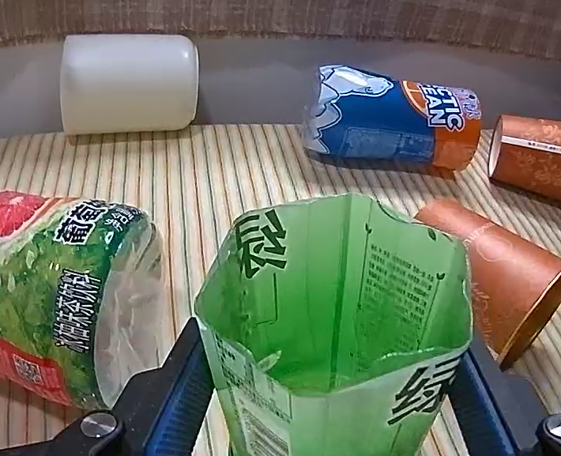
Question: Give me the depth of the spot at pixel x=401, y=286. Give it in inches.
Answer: ~5.0in.

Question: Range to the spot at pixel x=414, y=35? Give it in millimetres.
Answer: ~392mm.

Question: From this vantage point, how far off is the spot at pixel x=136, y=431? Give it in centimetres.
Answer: ~8.1cm.

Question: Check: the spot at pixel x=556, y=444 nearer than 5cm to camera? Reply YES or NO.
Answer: NO.

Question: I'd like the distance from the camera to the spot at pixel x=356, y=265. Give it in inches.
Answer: ~5.3in.

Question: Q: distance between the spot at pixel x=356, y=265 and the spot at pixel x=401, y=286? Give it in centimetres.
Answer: ~1.4cm.

